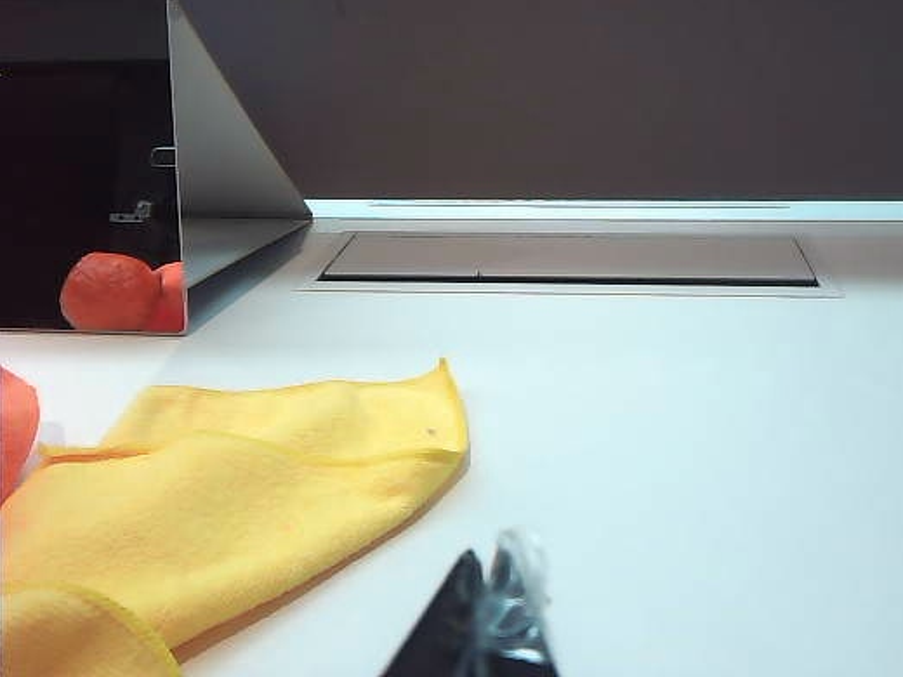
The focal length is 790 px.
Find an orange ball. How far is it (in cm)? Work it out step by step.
Pixel: (112, 290)
Endpoints: (61, 290), (160, 290)
Span in the image = 160 - 61 = 99 px
Real span ≈ 6.6 cm
Distance = focal length · real span / span in the image = 790 · 6.6 / 99 = 52.7 cm
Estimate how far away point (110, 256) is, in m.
0.516
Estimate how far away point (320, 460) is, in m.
0.375
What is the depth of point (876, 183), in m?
0.678
